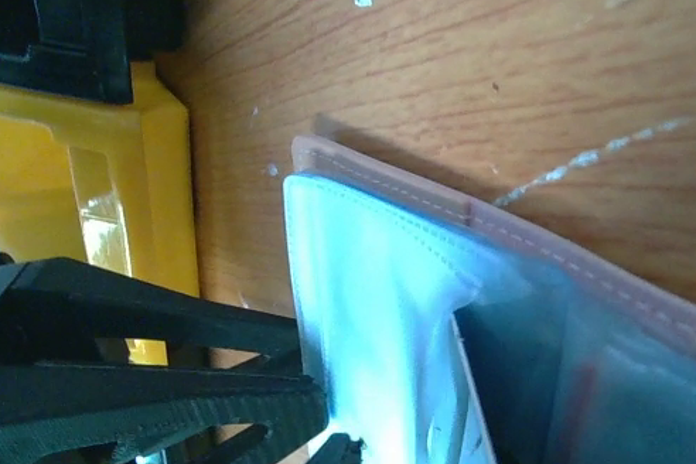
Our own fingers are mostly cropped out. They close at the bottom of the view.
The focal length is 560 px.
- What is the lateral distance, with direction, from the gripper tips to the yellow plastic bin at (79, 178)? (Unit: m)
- Left by 0.119 meters
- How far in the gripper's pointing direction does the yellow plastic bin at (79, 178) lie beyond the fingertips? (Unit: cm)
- 11.3 centimeters
